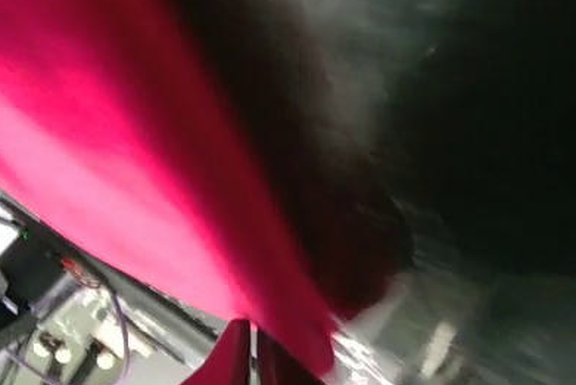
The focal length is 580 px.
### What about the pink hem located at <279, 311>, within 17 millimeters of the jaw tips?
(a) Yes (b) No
(b)

